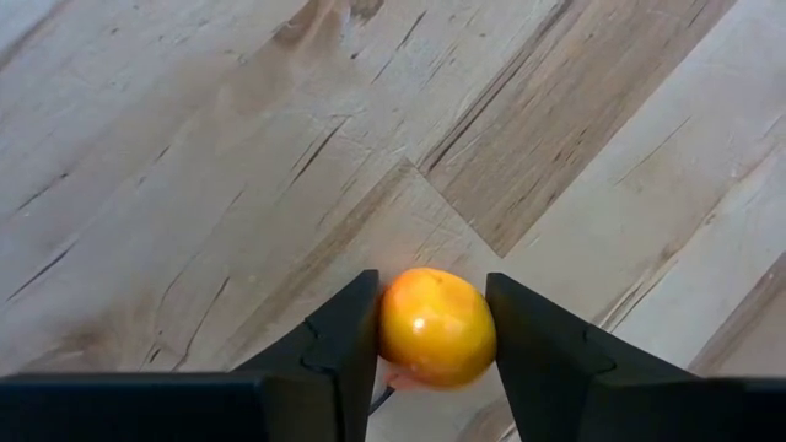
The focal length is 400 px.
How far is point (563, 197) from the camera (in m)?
0.124
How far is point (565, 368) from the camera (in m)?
0.063
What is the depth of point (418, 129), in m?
0.109
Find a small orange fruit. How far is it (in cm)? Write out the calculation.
Location: (437, 337)
Edge pixels: (437, 270), (437, 387)
Size in the image = 387 - 270 = 117 px
Physical size ≈ 2.7 cm
Distance = focal length * physical size / size in the image = 400 * 2.7 / 117 = 9.2 cm
